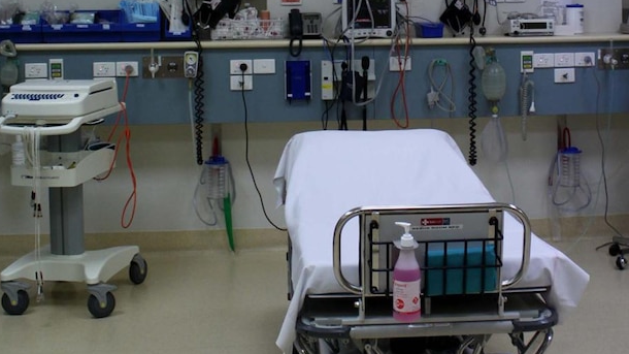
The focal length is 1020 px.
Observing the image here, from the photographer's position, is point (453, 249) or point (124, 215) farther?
point (124, 215)

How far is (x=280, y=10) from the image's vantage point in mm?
5521

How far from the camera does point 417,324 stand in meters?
2.64

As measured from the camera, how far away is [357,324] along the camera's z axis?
2627mm

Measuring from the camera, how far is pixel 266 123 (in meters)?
5.61

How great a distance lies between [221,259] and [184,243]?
280 millimetres

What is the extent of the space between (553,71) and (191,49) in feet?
6.26

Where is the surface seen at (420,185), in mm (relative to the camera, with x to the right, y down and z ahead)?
(362, 28, 3489)

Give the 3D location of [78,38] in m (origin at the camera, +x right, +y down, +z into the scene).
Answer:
(-1.20, -0.70, 5.30)

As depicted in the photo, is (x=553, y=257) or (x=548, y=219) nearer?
(x=553, y=257)

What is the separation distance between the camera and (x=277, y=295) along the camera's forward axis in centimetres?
486

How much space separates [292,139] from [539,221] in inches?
88.4

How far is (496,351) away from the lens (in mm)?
3992

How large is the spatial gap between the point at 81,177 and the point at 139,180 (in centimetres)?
111

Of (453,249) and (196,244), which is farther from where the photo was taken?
(196,244)

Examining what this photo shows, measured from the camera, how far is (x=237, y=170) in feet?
18.7

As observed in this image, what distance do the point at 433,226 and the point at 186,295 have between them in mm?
2485

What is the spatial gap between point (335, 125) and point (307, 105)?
7.9 inches

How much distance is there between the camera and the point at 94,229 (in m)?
5.70

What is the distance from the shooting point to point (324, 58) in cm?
535

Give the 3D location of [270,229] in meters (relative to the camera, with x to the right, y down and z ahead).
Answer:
(-0.25, 0.30, 5.75)

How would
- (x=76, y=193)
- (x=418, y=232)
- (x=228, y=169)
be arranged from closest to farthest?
(x=418, y=232)
(x=76, y=193)
(x=228, y=169)

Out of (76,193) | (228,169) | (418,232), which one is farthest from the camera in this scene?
(228,169)
